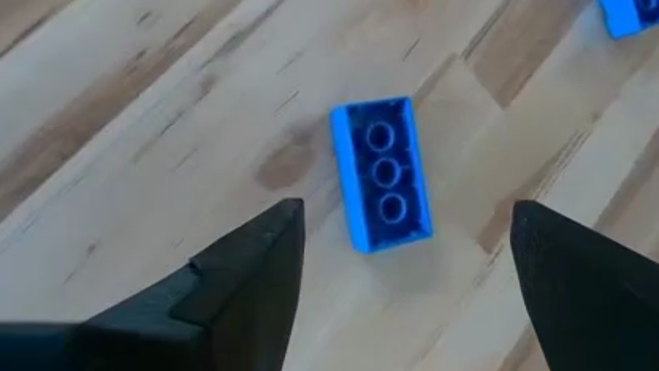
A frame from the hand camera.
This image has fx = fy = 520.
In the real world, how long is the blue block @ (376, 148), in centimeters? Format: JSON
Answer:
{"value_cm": 6.5}
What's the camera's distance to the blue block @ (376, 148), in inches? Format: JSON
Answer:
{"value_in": 9.0}
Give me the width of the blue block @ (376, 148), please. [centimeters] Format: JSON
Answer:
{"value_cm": 3.7}
